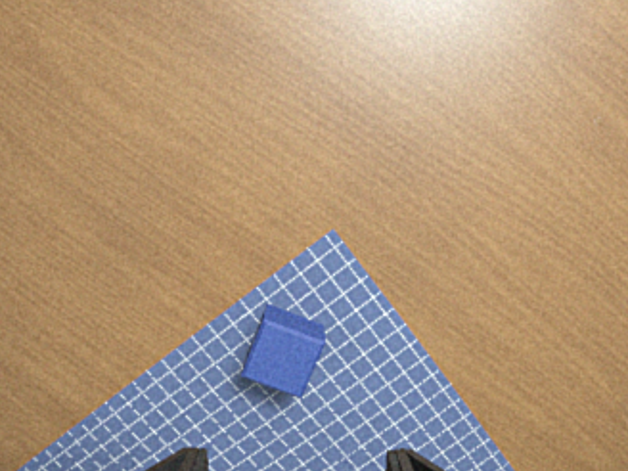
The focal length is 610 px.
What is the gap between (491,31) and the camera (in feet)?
0.806

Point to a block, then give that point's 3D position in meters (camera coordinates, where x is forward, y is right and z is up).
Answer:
(284, 351), at (0.237, -0.012, -0.046)

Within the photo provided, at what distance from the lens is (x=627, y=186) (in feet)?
0.842

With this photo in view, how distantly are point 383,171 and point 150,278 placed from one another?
11.1 centimetres

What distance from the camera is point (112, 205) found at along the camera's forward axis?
0.832 feet

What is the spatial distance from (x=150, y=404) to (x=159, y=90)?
0.142 meters

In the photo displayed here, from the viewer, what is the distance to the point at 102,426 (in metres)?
0.268

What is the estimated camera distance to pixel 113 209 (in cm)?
25.4

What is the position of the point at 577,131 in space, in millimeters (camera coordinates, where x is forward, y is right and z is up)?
(253, 118, 48)

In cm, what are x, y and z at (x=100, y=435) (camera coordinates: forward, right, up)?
(26.9, -10.3, -9.6)

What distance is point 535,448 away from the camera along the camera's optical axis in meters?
0.275

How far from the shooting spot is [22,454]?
271 millimetres

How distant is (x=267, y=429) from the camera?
270 mm
